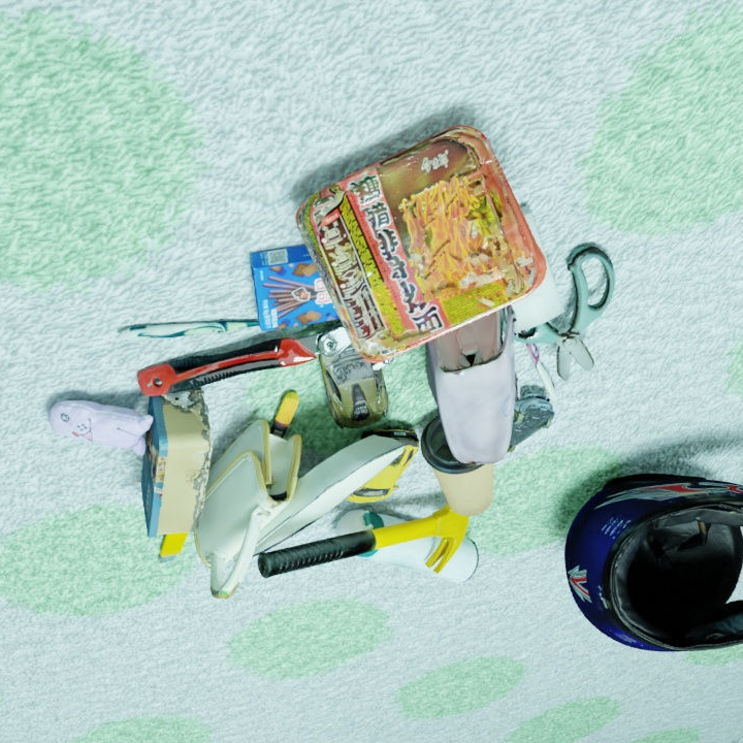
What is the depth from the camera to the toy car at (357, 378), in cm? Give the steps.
Opposite edges: (340, 327), (362, 429)
True span parallel to the image plane ≈ 11.5 cm
Apparent span = sqrt((362 - 340)^2 + (429 - 327)^2) = 104 px
Focal length ≈ 950 px
Depth = focal length * true span / apparent span = 950 * 11.5 / 104 = 105.0 cm
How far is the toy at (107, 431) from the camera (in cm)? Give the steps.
Opposite edges: (49, 411), (145, 435)
True span parallel to the image plane ≈ 10.5 cm
Apparent span = sqrt((145 - 49)^2 + (435 - 411)^2) = 99 px
Depth = focal length * true span / apparent span = 950 * 10.5 / 99 = 100.8 cm
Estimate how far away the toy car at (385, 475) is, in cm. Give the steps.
Opposite edges: (392, 427), (376, 501)
True span parallel to the image plane ≈ 9.5 cm
Apparent span = sqrt((392 - 376)^2 + (501 - 427)^2) = 76 px
Depth = focal length * true span / apparent span = 950 * 9.5 / 76 = 118.8 cm
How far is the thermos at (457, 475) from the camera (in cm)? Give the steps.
Opposite edges: (420, 438), (491, 503)
True span parallel to the image plane ≈ 11.8 cm
Apparent span = sqrt((491 - 420)^2 + (503 - 438)^2) = 96 px
Depth = focal length * true span / apparent span = 950 * 11.8 / 96 = 116.8 cm
